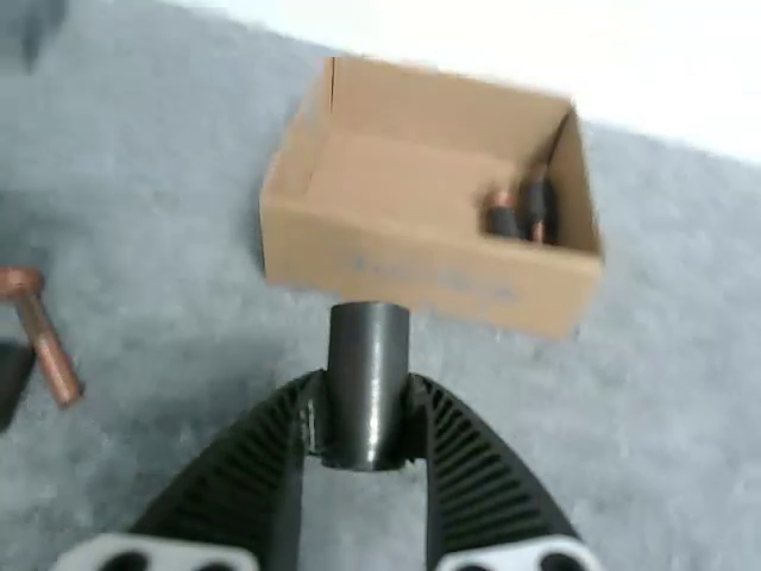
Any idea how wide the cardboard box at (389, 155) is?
approx. 15.7 cm
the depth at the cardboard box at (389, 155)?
approx. 35.4 cm
